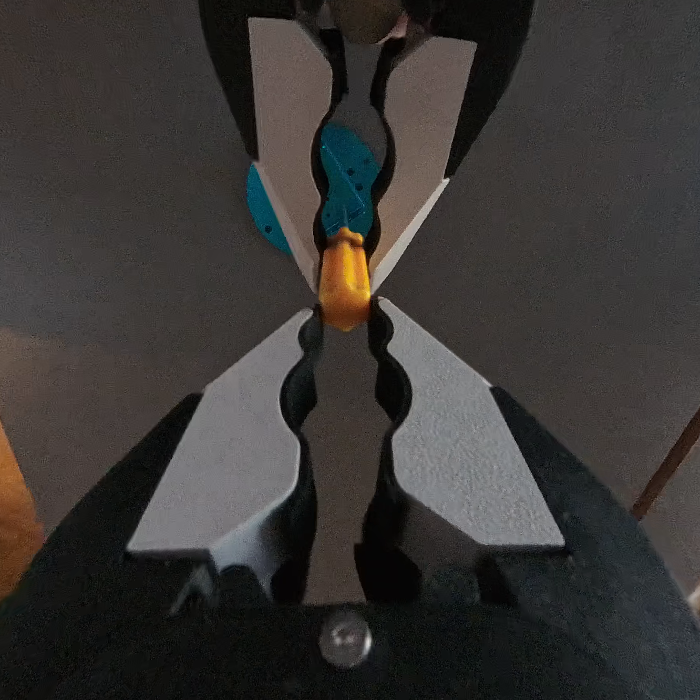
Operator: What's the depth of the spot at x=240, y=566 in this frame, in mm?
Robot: approx. 61 mm
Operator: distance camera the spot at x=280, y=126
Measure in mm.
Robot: approx. 137 mm
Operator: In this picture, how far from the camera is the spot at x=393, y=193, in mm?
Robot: approx. 151 mm
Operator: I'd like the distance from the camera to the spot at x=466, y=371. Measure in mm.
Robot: approx. 101 mm
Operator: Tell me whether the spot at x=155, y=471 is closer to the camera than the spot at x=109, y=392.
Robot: yes
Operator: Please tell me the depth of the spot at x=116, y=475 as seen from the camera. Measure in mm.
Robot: approx. 76 mm
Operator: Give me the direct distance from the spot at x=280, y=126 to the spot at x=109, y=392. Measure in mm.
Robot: approx. 254 mm
